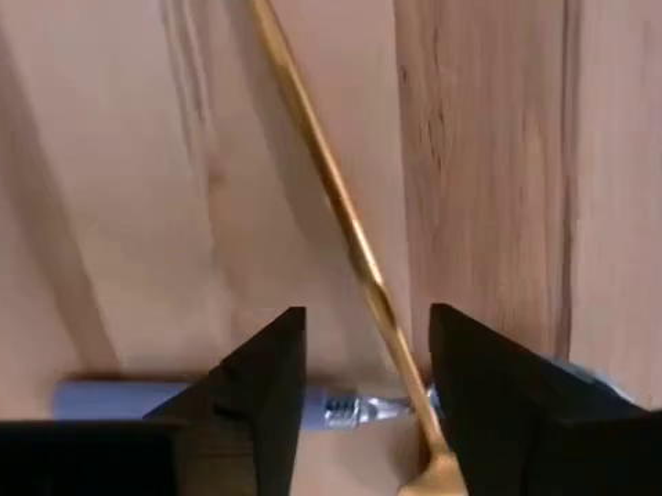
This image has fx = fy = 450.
What distance is the surface at [295, 130] from the camera at (m)? Leave out the unit.
0.105
distance from camera to the gold spoon at [340, 218] (m)? Leave out the unit.
0.112
What is the distance between the camera and the purple-handled spoon at [126, 404] (m)? Leave out the unit.
0.130
What distance separates the gold spoon at [340, 218] from the purple-handled spoon at [126, 404] (m)? Leave out the unit.
0.084
